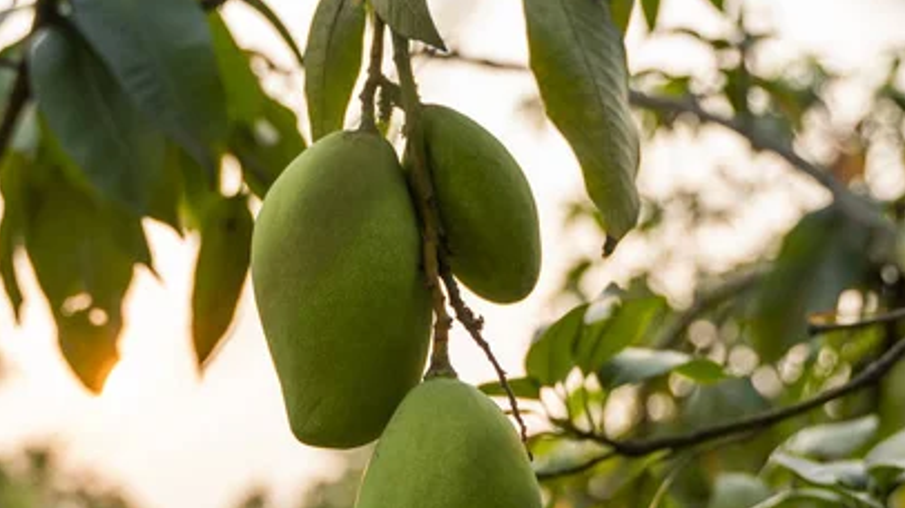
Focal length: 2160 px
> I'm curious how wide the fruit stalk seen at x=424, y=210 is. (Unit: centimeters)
0.6 centimetres
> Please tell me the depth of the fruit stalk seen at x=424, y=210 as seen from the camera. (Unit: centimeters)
73.0 centimetres
